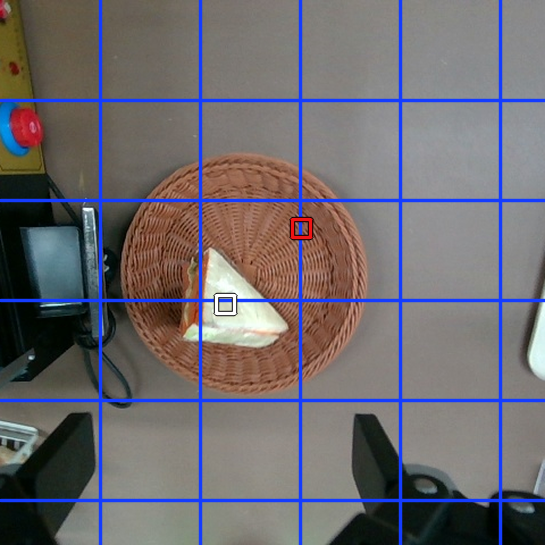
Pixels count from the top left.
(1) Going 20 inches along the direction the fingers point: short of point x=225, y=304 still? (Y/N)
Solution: N
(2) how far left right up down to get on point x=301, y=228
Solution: 2.6 inches to the right, then 2.0 inches up
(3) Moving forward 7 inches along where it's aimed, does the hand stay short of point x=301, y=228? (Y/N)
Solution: Y
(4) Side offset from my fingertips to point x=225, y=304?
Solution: 0.9 inches to the left
